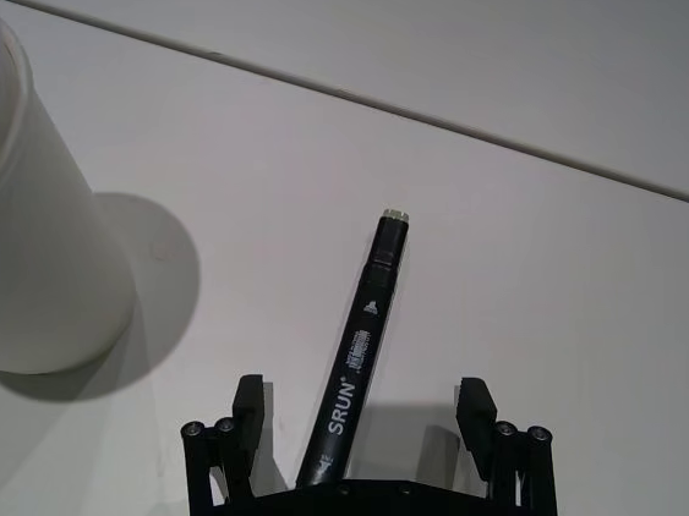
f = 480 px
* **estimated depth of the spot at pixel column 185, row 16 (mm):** 286
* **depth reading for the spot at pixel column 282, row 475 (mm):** 180
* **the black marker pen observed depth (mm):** 185
